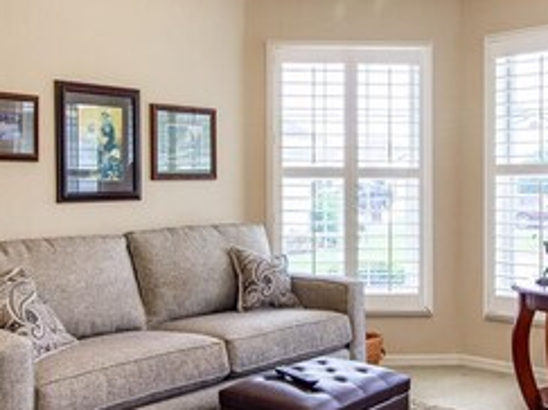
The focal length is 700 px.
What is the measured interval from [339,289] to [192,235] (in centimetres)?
95

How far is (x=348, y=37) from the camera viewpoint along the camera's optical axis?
16.2 feet

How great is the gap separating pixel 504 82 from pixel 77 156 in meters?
2.89

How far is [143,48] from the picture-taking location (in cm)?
436

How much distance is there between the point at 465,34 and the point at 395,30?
1.63 ft

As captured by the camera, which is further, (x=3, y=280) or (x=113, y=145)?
(x=113, y=145)

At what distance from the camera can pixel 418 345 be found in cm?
496

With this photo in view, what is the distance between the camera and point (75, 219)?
13.1 feet

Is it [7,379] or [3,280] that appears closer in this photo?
[7,379]

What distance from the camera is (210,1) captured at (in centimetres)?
476

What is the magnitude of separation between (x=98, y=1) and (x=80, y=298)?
177 centimetres

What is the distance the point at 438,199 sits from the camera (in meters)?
4.99

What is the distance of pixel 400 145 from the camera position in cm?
501

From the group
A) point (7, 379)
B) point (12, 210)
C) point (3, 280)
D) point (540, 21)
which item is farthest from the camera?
point (540, 21)

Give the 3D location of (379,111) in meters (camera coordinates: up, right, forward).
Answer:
(0.67, 0.76, 5.00)

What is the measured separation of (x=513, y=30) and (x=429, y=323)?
2104mm

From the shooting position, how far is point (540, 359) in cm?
466

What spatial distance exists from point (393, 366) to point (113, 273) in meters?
2.23

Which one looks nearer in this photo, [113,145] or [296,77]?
[113,145]

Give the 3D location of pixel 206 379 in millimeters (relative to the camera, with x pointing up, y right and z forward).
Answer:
(-816, -315, 3209)

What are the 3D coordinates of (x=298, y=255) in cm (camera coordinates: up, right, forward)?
(-37, 18, 497)

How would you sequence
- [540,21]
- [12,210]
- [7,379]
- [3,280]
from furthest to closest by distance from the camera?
1. [540,21]
2. [12,210]
3. [3,280]
4. [7,379]

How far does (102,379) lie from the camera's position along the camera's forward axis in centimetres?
278
